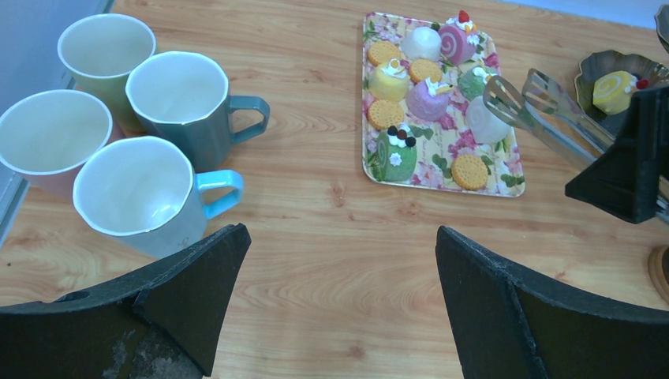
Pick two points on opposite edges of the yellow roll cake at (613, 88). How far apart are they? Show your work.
Physical size ≈ 6.3 cm
Edge pixels: (603, 111), (622, 71)
Size in the image = √((622 - 603)² + (111 - 71)²) = 44 px
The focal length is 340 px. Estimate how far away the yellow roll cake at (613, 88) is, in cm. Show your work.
Distance from the camera = focal length · physical size / size in the image = 340 · 6.3 / 44 = 48.7 cm
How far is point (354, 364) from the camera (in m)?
0.33
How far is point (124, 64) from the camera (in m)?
0.36
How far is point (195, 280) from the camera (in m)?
0.10
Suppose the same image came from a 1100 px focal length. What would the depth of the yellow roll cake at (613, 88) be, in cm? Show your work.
Distance from the camera = focal length · physical size / size in the image = 1100 · 6.3 / 44 = 157.5 cm
